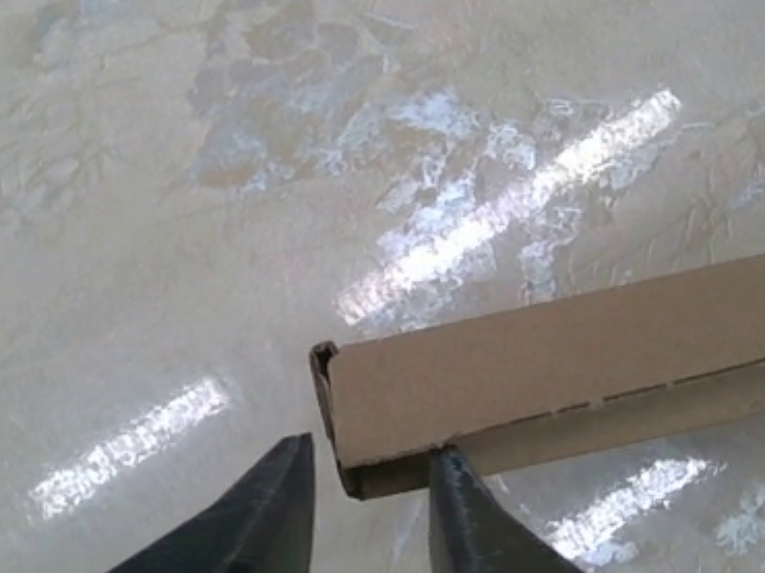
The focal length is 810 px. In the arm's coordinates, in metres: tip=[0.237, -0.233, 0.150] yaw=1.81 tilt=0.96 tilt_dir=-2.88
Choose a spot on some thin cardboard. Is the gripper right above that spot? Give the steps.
Thin cardboard: pixel (716, 344)
Going straight down, the gripper lands at: (369, 458)
Error right in the image ≈ 0.064 m
Error up in the image ≈ 0.021 m
Image right, in the arm's axes = (cos(yaw), sin(yaw)) = (cos(1.81), sin(1.81)) = (-0.237, 0.972)
Image up, in the arm's axes = (-sin(yaw), cos(yaw)) = (-0.972, -0.237)
Move = error right × image right + error up × image up = 0.064 × (-0.237, 0.972) + 0.021 × (-0.972, -0.237) = (-0.036, 0.057) m
Goal = tip + move = (0.237, -0.233) + (-0.036, 0.057) = (0.201, -0.176) m
Length of the move = √((-0.036)² + 0.057²) = 0.067 m
Lined up (within 0.02 m)? 0.067 ≥ 0.02, so no
